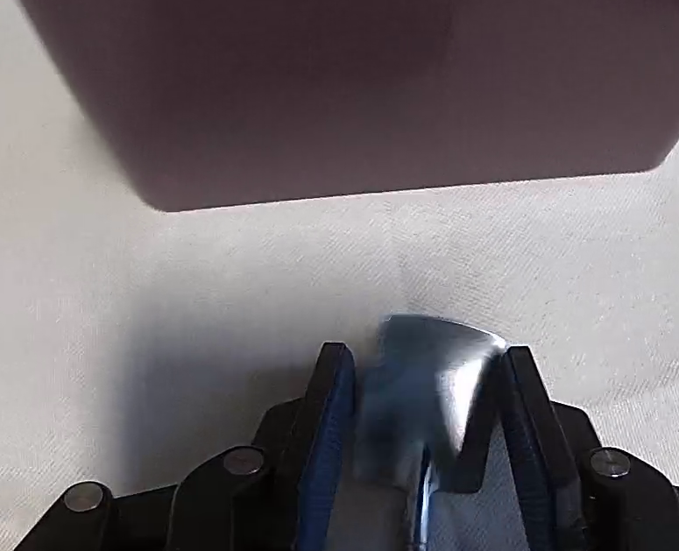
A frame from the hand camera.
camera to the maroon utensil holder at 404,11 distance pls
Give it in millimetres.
roughly 96 mm
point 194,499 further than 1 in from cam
yes
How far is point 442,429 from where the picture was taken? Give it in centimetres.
roughly 12 cm
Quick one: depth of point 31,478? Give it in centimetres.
roughly 12 cm
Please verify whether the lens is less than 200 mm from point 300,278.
yes
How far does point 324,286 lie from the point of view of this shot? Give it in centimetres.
roughly 14 cm
